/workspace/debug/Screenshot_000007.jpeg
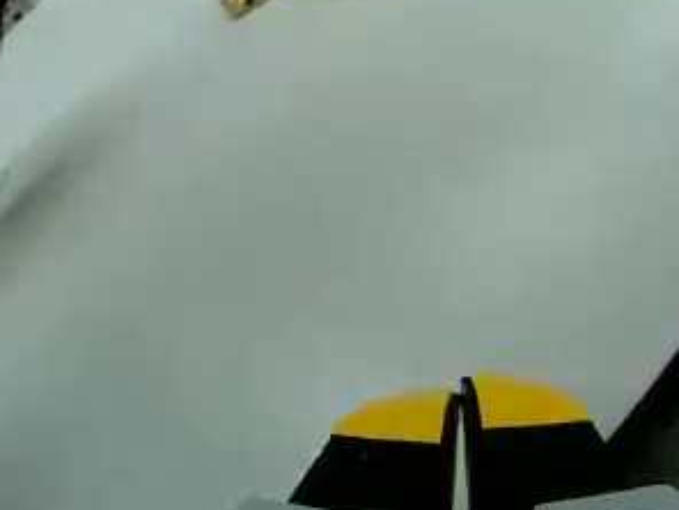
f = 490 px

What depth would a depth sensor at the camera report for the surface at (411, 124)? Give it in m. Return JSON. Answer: {"answer_m": 0.219}
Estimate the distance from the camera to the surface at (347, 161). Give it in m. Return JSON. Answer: {"answer_m": 0.224}
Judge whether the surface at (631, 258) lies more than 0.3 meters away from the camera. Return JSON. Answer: {"answer": false}
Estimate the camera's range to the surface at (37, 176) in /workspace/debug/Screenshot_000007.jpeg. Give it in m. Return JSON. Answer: {"answer_m": 0.364}
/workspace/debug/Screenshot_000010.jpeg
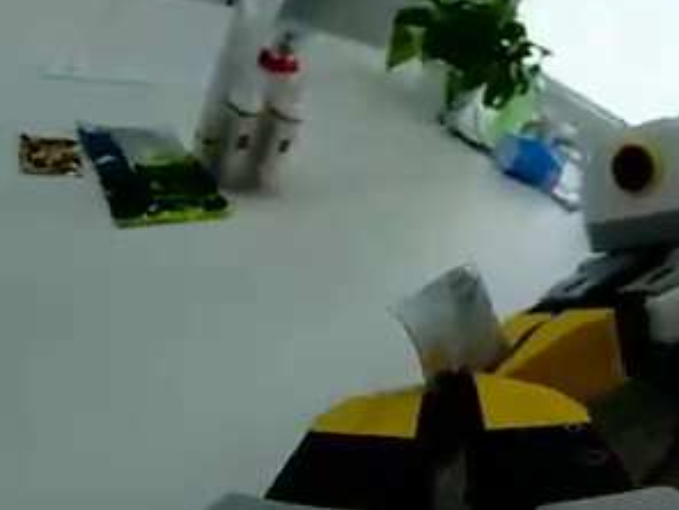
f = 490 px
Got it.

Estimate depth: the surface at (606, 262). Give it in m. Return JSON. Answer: {"answer_m": 0.217}
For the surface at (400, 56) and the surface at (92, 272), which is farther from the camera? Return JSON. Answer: {"answer": "surface at (400, 56)"}
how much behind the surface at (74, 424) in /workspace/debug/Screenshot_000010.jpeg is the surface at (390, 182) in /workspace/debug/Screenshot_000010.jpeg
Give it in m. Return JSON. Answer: {"answer_m": 0.436}
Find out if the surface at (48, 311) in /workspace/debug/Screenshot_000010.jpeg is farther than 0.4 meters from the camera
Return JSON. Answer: {"answer": false}
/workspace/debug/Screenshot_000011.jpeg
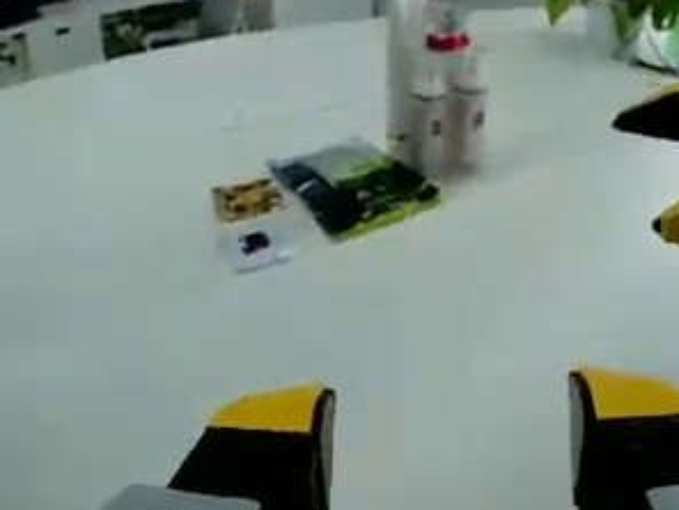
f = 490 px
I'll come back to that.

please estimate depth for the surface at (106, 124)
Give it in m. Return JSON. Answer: {"answer_m": 0.626}
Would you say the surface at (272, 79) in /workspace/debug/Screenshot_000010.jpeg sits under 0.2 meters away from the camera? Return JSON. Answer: {"answer": false}
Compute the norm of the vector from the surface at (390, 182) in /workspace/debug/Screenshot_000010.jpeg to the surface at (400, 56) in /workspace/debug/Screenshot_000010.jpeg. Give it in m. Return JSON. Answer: {"answer_m": 0.677}
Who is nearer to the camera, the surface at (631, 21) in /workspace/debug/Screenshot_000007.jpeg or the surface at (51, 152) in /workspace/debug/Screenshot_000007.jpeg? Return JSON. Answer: {"answer": "surface at (631, 21) in /workspace/debug/Screenshot_000007.jpeg"}
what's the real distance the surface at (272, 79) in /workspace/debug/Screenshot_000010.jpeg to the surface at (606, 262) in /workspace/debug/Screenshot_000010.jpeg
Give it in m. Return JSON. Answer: {"answer_m": 0.345}
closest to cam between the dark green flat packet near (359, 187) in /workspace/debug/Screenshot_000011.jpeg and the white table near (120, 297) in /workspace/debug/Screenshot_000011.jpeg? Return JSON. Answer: {"answer": "white table"}
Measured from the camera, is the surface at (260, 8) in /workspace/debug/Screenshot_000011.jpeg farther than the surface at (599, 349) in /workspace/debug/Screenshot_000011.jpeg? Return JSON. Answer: {"answer": true}
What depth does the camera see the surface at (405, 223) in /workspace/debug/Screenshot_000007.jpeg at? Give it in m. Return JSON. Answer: {"answer_m": 0.196}
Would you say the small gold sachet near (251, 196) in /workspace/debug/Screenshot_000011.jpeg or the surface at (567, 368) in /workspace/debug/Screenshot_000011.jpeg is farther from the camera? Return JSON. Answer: {"answer": "small gold sachet near (251, 196) in /workspace/debug/Screenshot_000011.jpeg"}
